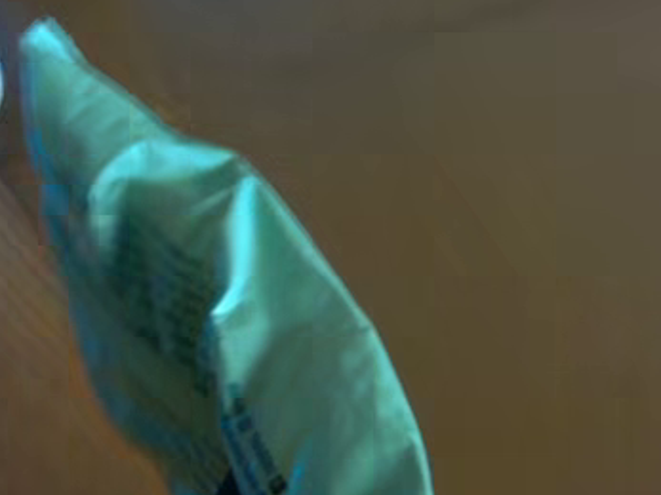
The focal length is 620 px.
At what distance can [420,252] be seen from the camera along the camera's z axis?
327 millimetres

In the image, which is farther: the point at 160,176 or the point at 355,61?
the point at 355,61

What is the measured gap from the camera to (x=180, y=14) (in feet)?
0.877

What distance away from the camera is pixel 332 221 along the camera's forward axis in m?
0.323

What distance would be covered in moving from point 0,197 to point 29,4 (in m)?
0.114

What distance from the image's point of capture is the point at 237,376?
0.074 m

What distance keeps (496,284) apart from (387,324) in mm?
67

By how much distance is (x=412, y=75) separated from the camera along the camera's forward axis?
27.2cm

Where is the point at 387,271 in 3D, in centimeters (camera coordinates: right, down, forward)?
(3.1, 1.3, 33.8)

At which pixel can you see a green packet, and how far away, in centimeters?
[220,330], 7.8 centimeters

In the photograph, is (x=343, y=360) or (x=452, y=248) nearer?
(x=343, y=360)

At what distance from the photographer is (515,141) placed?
285mm

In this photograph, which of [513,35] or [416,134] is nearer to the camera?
[513,35]

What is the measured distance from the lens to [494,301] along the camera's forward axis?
1.116 ft

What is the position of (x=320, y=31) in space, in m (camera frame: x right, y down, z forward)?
(-0.004, -0.092, 0.264)

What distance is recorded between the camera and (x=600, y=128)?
0.278 meters

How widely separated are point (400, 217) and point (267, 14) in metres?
0.118

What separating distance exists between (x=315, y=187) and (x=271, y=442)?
0.248m
